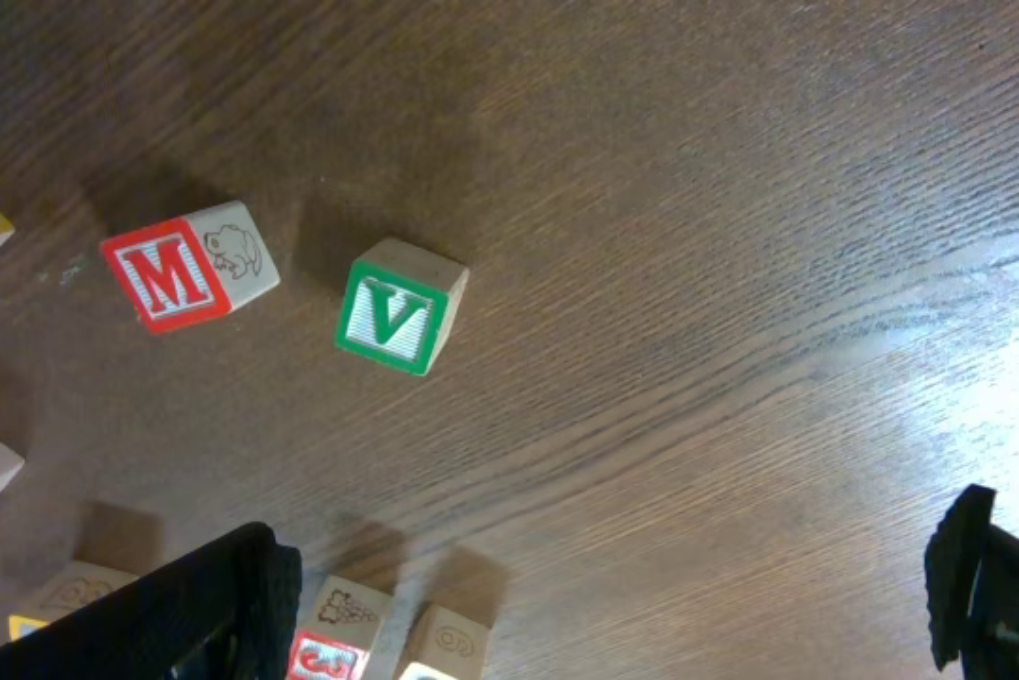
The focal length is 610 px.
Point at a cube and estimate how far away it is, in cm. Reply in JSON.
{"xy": [336, 633], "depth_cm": 24.4}
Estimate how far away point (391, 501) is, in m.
0.246
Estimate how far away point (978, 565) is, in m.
0.082
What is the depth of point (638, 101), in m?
0.186
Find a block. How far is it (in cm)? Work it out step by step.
Pixel: (195, 267)
Edges: (175, 217), (208, 320)
Size in pixels = √((208 − 175)² + (320 − 217)²) = 108 px
Actual size ≈ 3.1 cm
Depth = focal length × actual size ÷ size in pixels = 610 × 3.1 ÷ 108 = 17.5 cm
